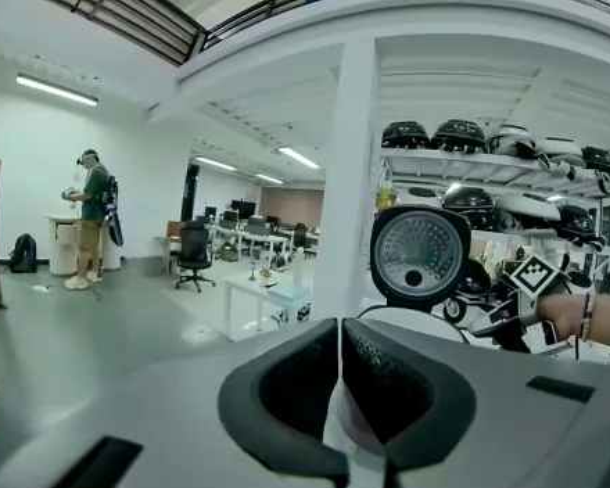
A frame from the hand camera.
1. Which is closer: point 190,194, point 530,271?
point 530,271
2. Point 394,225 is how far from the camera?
1.7 feet
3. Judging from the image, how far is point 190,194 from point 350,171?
16.9 feet
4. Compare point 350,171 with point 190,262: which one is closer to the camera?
point 350,171
